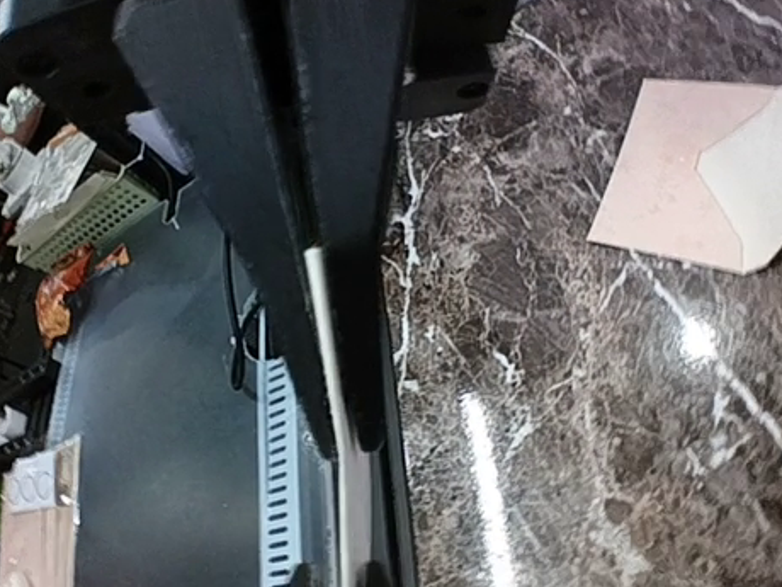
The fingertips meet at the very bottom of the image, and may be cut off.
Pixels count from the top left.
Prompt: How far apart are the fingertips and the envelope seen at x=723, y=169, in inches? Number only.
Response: 15.0

